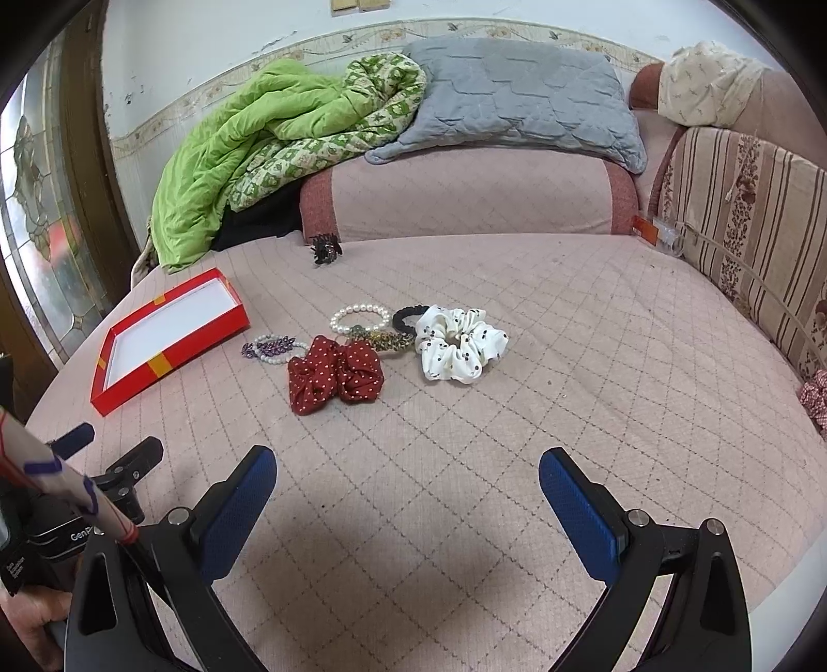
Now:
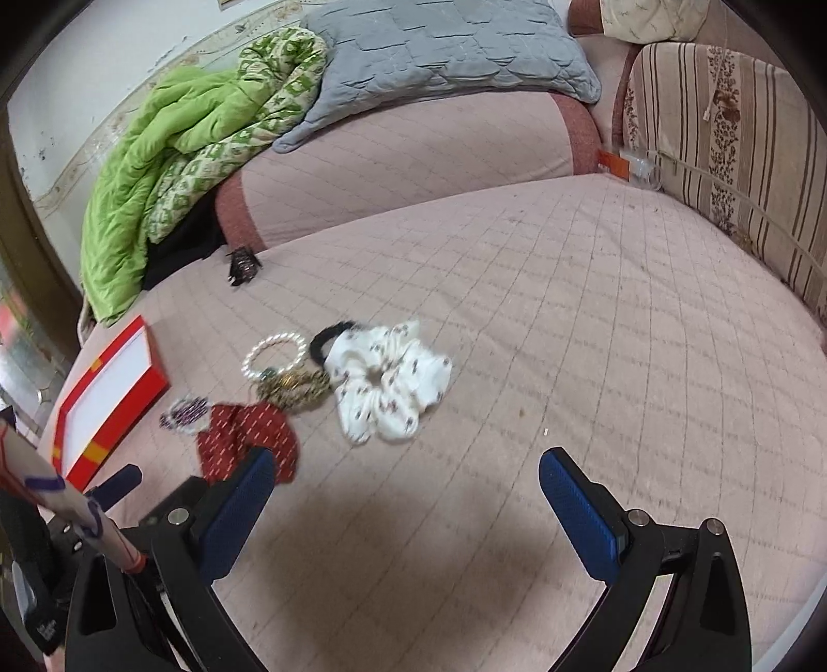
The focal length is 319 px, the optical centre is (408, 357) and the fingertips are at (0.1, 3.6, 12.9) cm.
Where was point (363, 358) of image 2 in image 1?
[446, 324]
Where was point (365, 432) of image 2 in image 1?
[440, 374]
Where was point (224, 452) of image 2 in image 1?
[324, 368]
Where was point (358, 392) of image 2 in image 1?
[440, 345]
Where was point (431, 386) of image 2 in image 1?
[494, 348]
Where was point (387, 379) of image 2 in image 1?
[463, 339]
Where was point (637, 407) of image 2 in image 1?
[629, 394]
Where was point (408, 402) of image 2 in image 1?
[477, 356]
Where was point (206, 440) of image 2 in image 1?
[303, 361]
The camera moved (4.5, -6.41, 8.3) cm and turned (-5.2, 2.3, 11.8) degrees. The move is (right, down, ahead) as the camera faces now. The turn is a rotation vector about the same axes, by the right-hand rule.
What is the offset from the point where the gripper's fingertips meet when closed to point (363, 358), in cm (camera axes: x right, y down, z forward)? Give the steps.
Same point in image 1: (446, 324)
Lens distortion: small
Without the rotation = (446, 324) rotated by (5.2, -2.3, -11.8) degrees = (423, 289)
Shift in y = 289 − 358 = -69 px
Pixels from centre = 289 − 357 = -68 px
Depth = (focal length × move down − pixels from centre × move ahead) ÷ shift = (319 × (-6.41) − (-68) × 8.3) ÷ (-69) = (-2044.79 − (-564.4)) ÷ (-69) = -1480.39 ÷ (-69) = 21.5 cm
Right of the camera = (x − centre x) × depth ÷ focal length = (363 − 408) × 21.5 ÷ 319 = -3.0 cm
Down from the camera = (y − centre y) × depth ÷ focal length = (358 − 357) × 21.5 ÷ 319 = 0.1 cm
Offset = (right, down, depth) − fingertips = (-3.0, 0.1, 21.5) − (0.1, 3.6, 12.9) = (-3.1, -3.5, 8.6) cm
Between the fingers? no
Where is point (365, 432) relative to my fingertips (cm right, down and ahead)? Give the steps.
Same point in image 1: (440, 374)
Lens distortion: small
Without the rotation = (440, 374) rotated by (5.2, -2.3, -11.8) degrees = (427, 340)
Shift in y = 340 − 432 = -92 px
Pixels from centre = 340 − 357 = -17 px
Depth = (focal length × move down − pixels from centre × move ahead) ÷ shift = (319 × (-6.41) − (-17) × 8.3) ÷ (-92) = (-2044.79 − (-141.1)) ÷ (-92) = -1903.69 ÷ (-92) = 20.7 cm
Right of the camera ≈ -2.8 cm
Down from the camera ≈ 5.1 cm
Offset = (right, down, depth) − fingertips = (-2.8, 5.1, 20.7) − (0.1, 3.6, 12.9) = (-2.9, 1.5, 7.8) cm
Between the fingers? no
